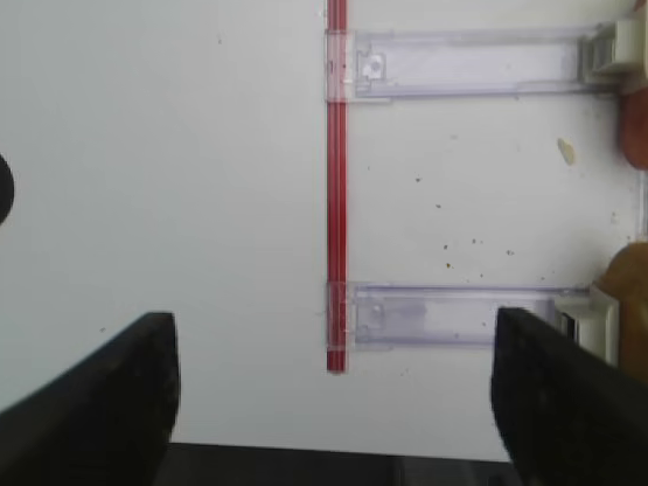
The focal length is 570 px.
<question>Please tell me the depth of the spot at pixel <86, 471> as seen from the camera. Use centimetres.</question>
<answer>8.2 cm</answer>
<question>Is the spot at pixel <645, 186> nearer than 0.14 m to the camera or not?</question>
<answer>no</answer>
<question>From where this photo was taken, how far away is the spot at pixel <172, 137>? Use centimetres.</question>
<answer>32.7 cm</answer>
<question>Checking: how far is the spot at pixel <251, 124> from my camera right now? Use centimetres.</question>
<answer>32.0 cm</answer>
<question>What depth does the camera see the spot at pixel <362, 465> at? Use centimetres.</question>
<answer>79.6 cm</answer>
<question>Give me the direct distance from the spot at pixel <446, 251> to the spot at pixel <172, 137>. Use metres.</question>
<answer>0.168 m</answer>
